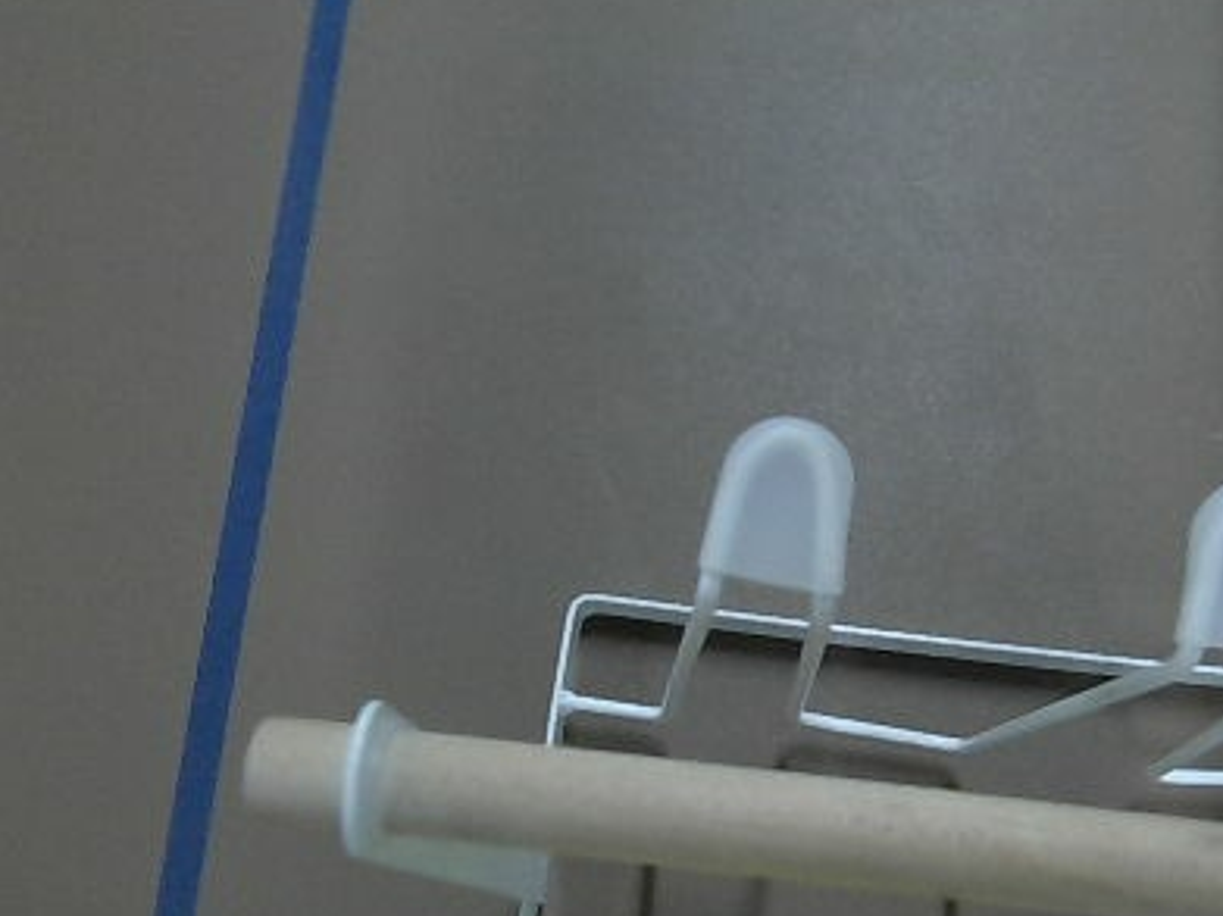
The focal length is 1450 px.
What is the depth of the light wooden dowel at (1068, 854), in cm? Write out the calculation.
Real size ~ 1.3 cm
Edge pixels: (1062, 911), (1073, 809)
Size in pixels = sqrt((1073 - 1062)**2 + (911 - 809)**2) = 103 px
Depth = focal length * real size / size in pixels = 1450 * 1.3 / 103 = 18.3 cm
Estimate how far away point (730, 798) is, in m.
0.18
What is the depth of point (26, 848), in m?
0.35
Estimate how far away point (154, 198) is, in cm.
39.2
